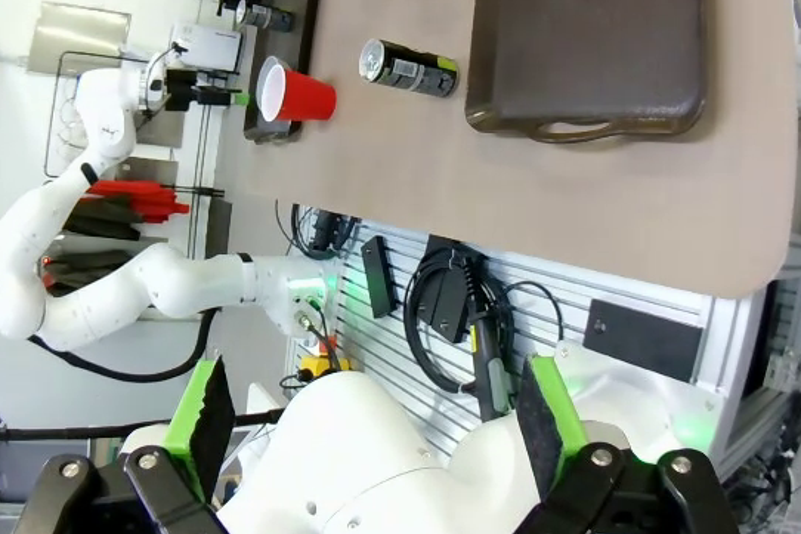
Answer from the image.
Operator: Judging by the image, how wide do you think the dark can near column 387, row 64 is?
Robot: 0.048 metres
